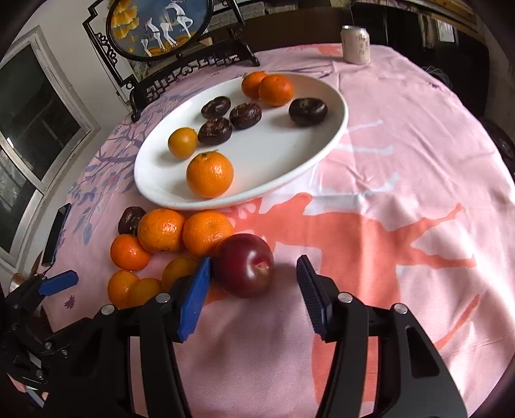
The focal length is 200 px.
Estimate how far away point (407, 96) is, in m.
0.189
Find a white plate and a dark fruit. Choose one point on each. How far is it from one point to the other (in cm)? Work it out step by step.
White plate: pixel (270, 153), depth ≈ 18.8 cm
Dark fruit: pixel (242, 260), depth ≈ 10.6 cm
Offset in the image plane ≈ 8.6 cm
Depth offset = 18.8 - 10.6 = 8.2 cm
Total distance = √(offset in the image plane² + depth offset²) = √(8.6² + 8.2²) = 11.9 cm
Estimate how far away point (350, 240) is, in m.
0.124
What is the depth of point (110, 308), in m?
0.061
